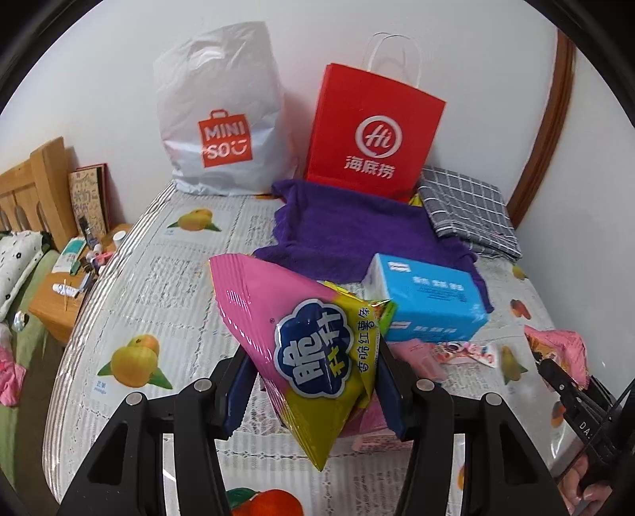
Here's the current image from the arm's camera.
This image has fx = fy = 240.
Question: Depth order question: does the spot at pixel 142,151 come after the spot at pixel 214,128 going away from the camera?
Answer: yes

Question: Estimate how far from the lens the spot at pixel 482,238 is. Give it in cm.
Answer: Depth: 43.1cm.

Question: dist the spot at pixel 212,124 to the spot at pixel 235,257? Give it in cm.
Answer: It comes to 34.6cm.

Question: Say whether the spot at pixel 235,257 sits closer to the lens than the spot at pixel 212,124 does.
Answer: yes

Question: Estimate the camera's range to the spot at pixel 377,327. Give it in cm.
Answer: Somewhere near 9.7cm.

